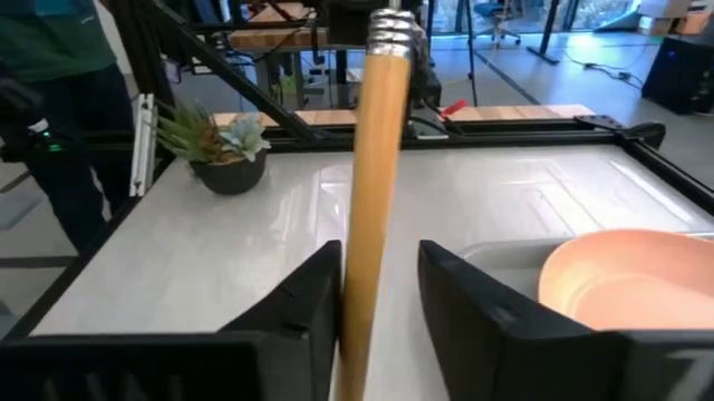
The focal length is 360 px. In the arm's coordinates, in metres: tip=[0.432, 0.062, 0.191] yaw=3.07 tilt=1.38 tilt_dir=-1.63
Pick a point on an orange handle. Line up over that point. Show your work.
Orange handle: pixel (374, 191)
Where the gripper would land: (390, 260)
Gap right in the picture ≈ -0.005 m
Gap up in the picture ≈ -0.013 m (as if seen from straight overhead; perspective puts the point's pixel above the landing spot)
Picture right, in the arm's axes = (cos(yaw), sin(yaw)) = (cos(3.07), sin(3.07)) = (-0.997, 0.072)
Picture up, in the arm's axes = (-sin(yaw), cos(yaw)) = (-0.072, -0.997)
Move = gap right · picture right + gap up · picture up = -0.005 · (-0.997, 0.072) + (-0.013) · (-0.072, -0.997) = (0.006, 0.013) m
Target = tip + move = (0.432, 0.062) + (0.006, 0.013) = (0.438, 0.075) m
Length of the move = √(0.006² + 0.013²) = 0.014 m
Lined up before the move (within 0.02 m)? 0.014 < 0.02, so yes
